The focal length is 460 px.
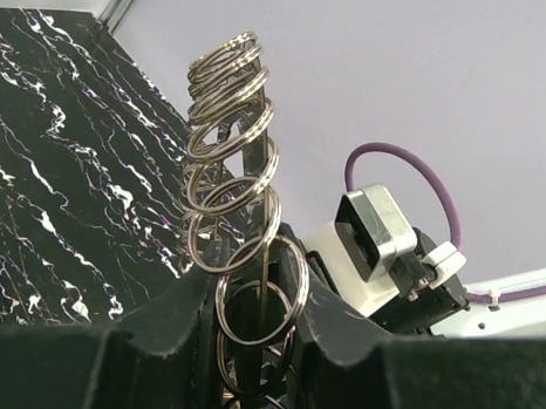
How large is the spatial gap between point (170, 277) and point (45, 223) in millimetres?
169

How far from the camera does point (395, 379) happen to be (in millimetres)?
36

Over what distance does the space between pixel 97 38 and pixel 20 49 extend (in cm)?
18.1

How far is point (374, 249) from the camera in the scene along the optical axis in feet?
0.81

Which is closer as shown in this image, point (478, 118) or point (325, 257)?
point (325, 257)

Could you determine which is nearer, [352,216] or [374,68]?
[352,216]

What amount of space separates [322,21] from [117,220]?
1.534 ft

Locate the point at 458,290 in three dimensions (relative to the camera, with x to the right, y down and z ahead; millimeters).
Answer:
(119, 55, 295)

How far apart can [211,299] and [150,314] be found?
0.02 metres

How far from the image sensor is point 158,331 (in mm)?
74

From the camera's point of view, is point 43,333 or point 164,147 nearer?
point 43,333

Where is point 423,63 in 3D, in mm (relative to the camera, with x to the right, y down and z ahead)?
(242, -226, 730)

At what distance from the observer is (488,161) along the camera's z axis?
0.75m

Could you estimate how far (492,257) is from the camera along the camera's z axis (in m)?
0.80

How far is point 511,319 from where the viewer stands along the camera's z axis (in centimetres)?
38.6

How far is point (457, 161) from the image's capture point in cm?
76.2

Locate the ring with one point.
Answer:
(233, 144)

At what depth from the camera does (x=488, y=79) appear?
706 mm
